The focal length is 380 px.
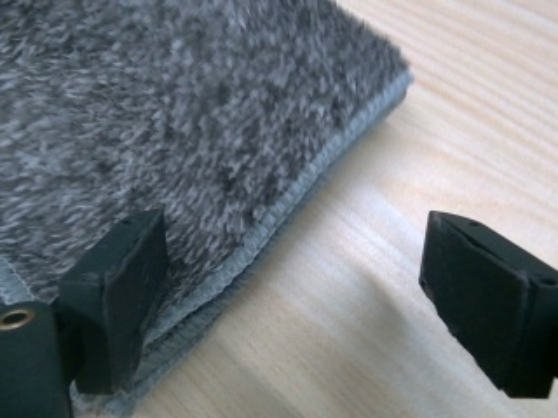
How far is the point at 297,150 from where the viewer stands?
100mm

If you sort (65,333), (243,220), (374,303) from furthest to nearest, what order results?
(374,303)
(243,220)
(65,333)

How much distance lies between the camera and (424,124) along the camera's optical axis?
0.146 metres

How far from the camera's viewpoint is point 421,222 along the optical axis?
0.421 feet

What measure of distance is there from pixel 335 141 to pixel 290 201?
20 mm

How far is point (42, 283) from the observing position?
8.5 centimetres

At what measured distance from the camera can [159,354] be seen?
8.6 centimetres

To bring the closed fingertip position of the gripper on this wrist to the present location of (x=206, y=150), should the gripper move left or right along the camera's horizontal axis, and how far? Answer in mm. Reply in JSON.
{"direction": "left", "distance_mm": 23}

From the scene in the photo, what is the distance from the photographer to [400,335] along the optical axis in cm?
11.2

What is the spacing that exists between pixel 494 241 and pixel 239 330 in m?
0.069

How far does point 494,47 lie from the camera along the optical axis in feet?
0.550

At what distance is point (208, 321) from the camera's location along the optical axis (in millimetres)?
98

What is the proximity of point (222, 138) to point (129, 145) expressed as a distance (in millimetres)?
25

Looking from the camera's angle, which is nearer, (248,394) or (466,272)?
(466,272)

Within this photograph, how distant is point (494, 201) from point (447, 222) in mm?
60

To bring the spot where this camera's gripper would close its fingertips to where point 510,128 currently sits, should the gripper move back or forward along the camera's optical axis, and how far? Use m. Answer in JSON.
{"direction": "forward", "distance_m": 0.036}

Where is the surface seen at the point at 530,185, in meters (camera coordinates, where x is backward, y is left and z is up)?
(-0.138, -0.089, 0.008)

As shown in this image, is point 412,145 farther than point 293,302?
Yes

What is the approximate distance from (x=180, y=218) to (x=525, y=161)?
12.6 cm

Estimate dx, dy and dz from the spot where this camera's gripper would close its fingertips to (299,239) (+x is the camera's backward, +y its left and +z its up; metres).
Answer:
(-0.010, -0.003, -0.003)

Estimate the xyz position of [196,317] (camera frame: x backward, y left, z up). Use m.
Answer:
(-0.089, 0.020, -0.026)

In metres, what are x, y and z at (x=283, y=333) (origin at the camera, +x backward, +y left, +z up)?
(-0.110, -0.001, -0.036)

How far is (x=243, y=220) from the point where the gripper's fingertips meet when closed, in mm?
22

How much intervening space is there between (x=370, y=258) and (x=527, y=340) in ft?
0.189

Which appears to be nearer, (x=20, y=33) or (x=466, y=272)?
(x=466, y=272)

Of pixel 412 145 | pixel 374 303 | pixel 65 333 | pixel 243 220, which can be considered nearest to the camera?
pixel 65 333

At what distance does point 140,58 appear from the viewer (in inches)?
4.55
